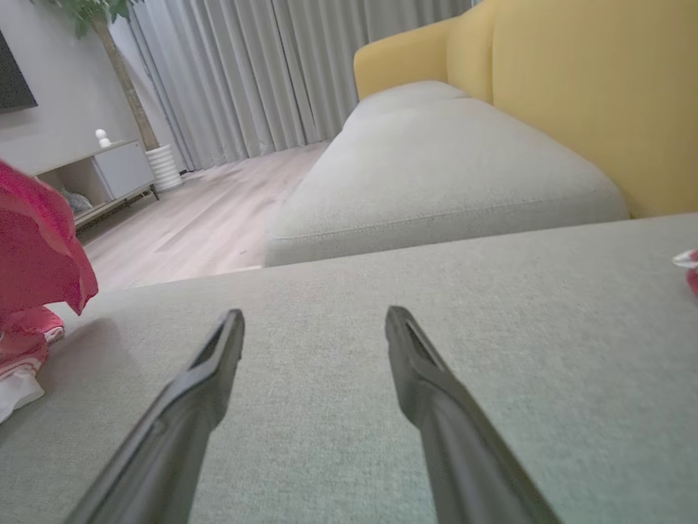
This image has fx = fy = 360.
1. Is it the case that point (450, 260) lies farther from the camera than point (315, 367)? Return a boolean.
True
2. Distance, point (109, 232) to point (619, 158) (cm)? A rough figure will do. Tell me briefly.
About 264 cm.
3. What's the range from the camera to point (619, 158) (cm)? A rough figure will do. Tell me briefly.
Somewhere near 60 cm.
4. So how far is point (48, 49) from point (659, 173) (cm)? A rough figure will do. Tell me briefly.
338 cm or so.
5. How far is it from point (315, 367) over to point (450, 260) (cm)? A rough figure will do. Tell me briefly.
approx 17 cm
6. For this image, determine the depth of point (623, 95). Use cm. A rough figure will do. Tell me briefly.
It's 58 cm away.
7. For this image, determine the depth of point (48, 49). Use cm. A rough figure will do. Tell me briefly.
Roughly 233 cm.
